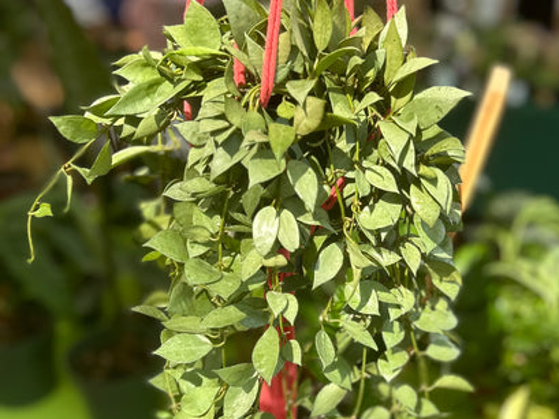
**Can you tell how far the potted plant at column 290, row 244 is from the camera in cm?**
73.3 cm

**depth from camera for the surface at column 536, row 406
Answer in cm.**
118.0 cm

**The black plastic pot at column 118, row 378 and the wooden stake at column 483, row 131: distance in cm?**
54.3 cm

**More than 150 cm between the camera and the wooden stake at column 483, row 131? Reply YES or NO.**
NO

